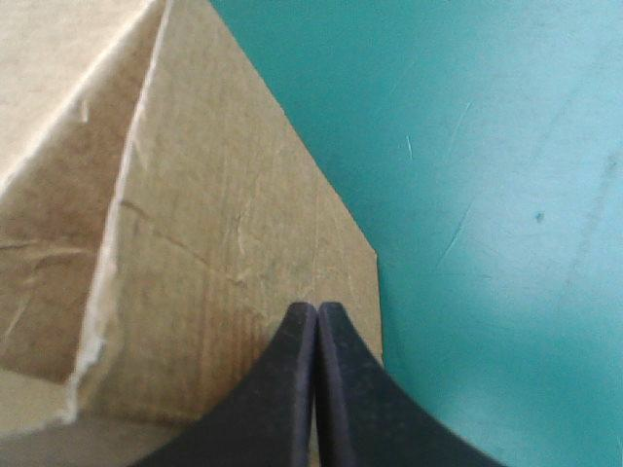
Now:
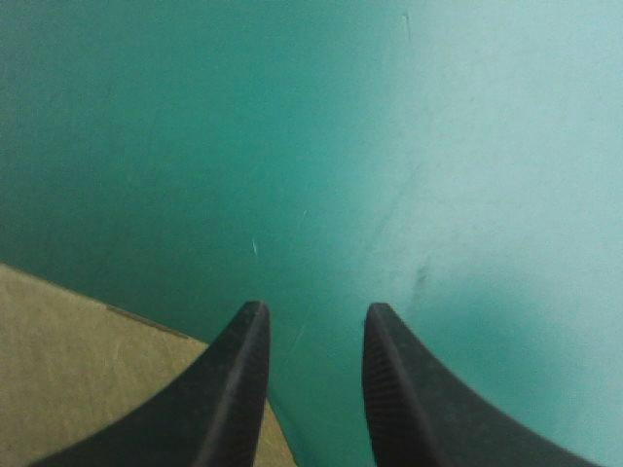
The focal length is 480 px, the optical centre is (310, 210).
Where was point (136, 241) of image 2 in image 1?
hidden
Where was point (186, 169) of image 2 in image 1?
[331, 71]
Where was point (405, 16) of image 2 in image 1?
out of view
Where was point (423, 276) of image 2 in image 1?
[615, 163]
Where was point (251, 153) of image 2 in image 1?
[404, 48]
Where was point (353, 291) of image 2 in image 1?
[525, 183]
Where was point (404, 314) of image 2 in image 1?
[589, 205]
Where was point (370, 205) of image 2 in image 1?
[547, 91]
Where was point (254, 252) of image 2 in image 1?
[406, 149]
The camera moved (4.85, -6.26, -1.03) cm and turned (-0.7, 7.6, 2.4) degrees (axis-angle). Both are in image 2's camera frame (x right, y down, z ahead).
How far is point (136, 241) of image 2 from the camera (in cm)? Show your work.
In image 1: hidden, so can't triangulate
Depth by eye ≈ 30.6 cm
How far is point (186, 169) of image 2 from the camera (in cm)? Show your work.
In image 1: (331, 71)
Lens distortion: small
Corrected for the turn = (331, 71) rotated by (0.7, -7.6, -2.4) degrees = (261, 65)
Shift in y = 65 - 169 = -104 px
Pixels from centre = 65 - 210 = -145 px
Depth = (focal length × move down - pixels from centre × move ahead) / shift = (480 × (-6.26) - (-145) × (-1.03)) / (-104) = (-3004.8 - 149.35) / (-104) = -3154.15 / (-104) = 30.3 cm
